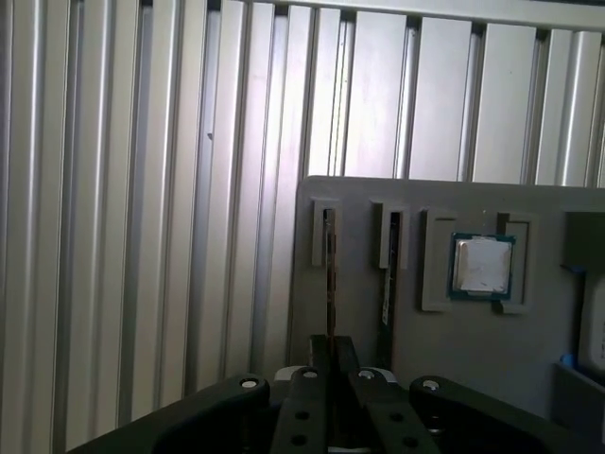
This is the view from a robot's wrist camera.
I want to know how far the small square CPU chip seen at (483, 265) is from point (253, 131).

15.2 centimetres

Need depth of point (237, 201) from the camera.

22.3 centimetres

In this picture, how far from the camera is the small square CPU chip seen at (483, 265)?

20.8 centimetres

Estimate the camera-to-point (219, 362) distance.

22.9 centimetres

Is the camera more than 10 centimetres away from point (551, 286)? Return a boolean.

true

